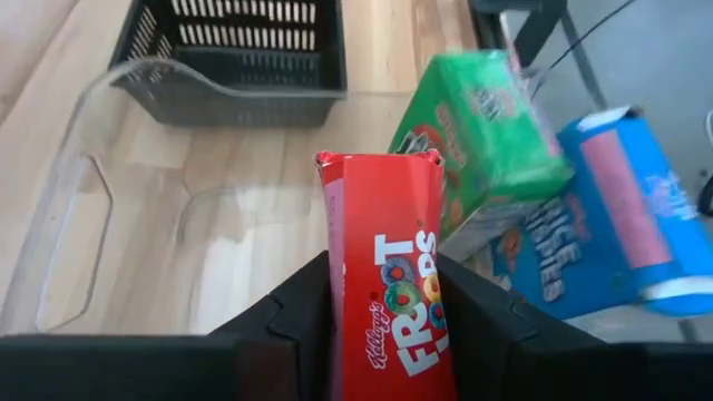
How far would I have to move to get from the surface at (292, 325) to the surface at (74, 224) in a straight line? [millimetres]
247 millimeters.
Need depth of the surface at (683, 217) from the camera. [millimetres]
126 millimeters.
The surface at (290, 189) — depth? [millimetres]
268 millimeters.
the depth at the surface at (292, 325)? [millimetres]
63 millimeters.
